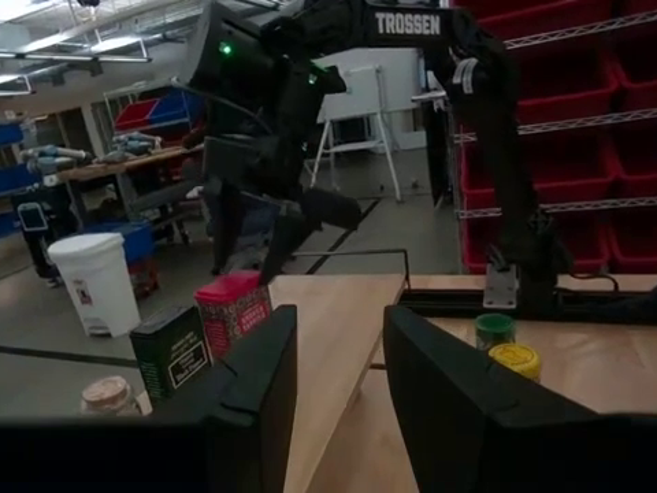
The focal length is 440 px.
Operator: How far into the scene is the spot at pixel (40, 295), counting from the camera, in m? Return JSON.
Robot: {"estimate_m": 3.600}
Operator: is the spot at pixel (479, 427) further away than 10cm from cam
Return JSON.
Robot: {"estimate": false}
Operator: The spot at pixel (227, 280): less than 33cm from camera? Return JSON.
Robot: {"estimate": false}
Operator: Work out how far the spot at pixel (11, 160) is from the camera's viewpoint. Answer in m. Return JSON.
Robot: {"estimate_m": 5.090}
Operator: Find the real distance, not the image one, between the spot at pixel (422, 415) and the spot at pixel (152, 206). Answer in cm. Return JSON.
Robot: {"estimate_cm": 364.1}
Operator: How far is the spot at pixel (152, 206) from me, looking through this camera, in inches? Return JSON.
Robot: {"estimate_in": 134.8}
